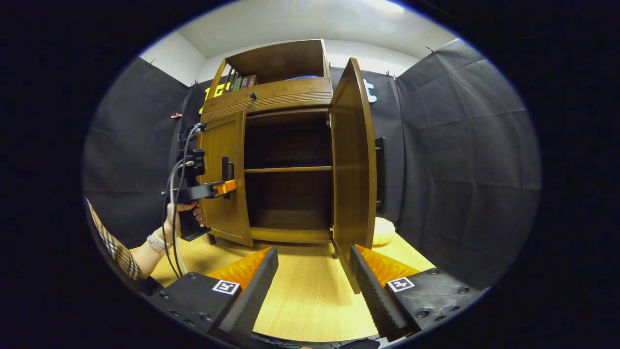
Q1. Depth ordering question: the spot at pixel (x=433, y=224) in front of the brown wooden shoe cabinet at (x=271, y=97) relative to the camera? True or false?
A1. false

